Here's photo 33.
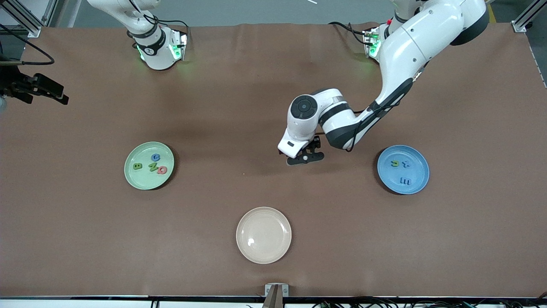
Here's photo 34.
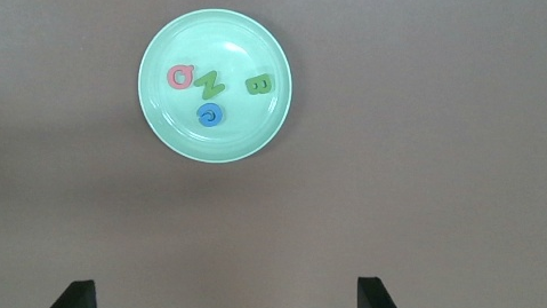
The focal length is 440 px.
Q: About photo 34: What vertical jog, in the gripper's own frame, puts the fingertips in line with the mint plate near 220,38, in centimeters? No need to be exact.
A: 12 cm up.
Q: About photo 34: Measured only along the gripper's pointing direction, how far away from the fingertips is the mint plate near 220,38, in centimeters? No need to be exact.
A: Approx. 43 cm.
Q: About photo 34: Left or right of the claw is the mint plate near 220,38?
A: Left.
